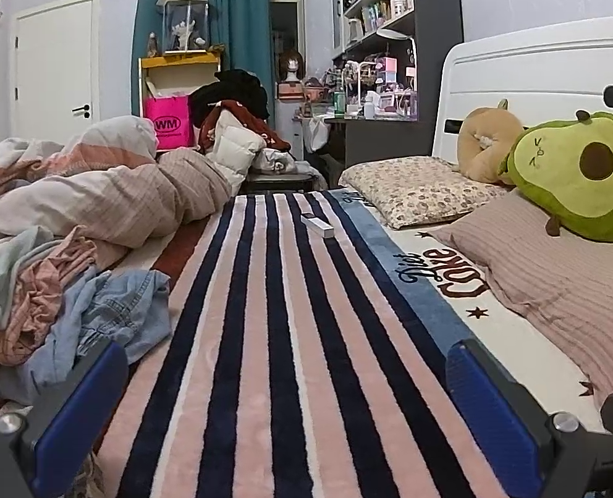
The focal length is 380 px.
Q1. How far back from the lens is the rumpled duvet @ [74, 199]?
A1. The camera is 639 mm from the rumpled duvet @ [74, 199].

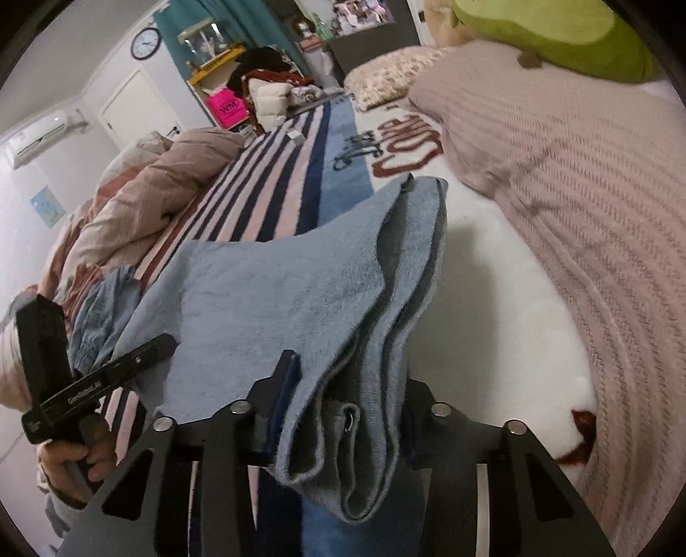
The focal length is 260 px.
Q2. How far back from the lens is point [487, 394]?
A2. The camera is 110 mm from point [487, 394].

